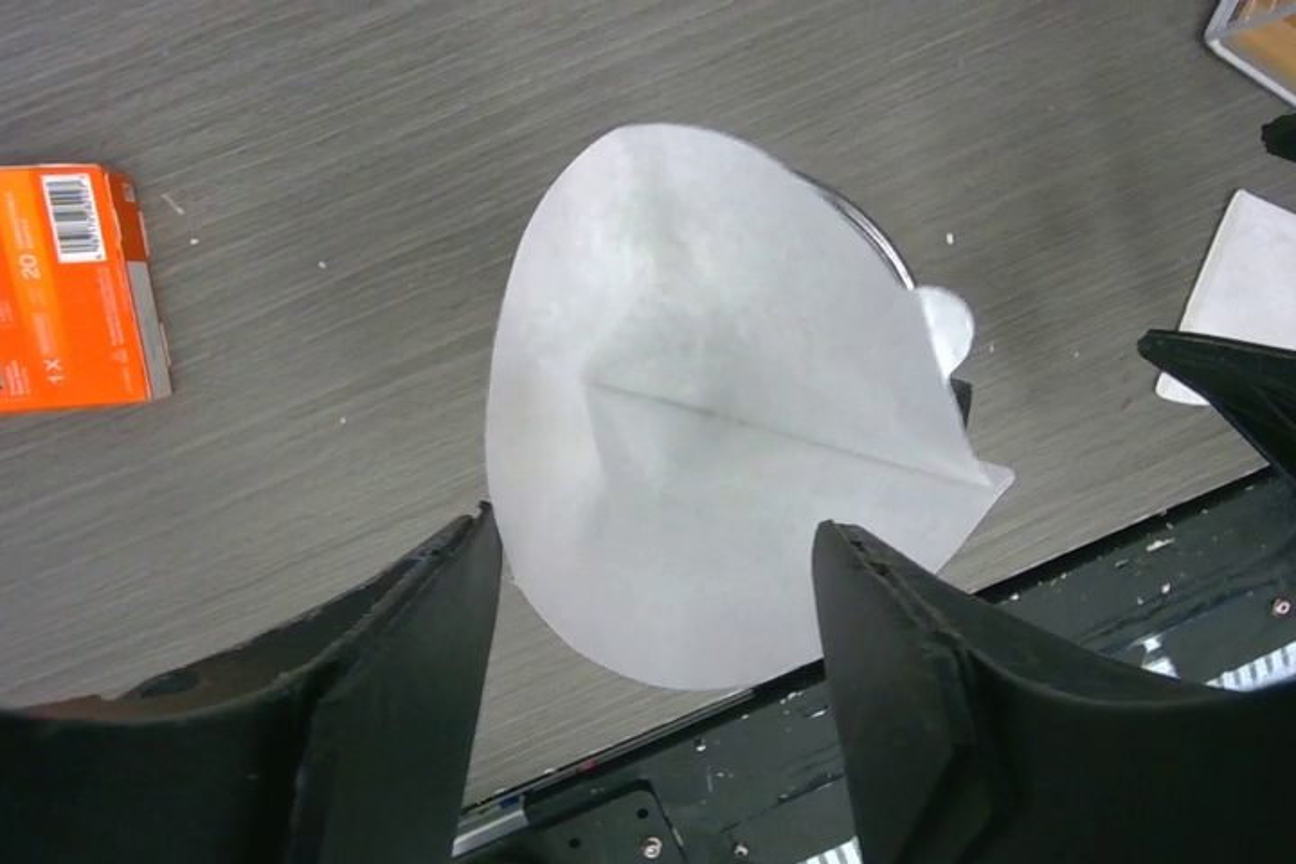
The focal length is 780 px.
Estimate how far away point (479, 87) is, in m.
0.354
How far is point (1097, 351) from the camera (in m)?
0.420
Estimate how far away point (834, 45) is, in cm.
37.1
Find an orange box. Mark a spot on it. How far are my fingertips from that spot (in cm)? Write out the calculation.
Where the fingertips would meet: at (660, 529), depth ≈ 14.9 cm
Orange box: at (38, 332), depth ≈ 32.7 cm
Ahead = object depth - fingertip depth = 32.7 - 14.9 = 17.8 cm
Right of the fingertips ≈ -26.8 cm
Down from the fingertips ≈ -6.1 cm
Straight-line distance = √(ahead² + right² + down²) = √(17.8² + (-26.8)² + (-6.1)²) = 32.7 cm
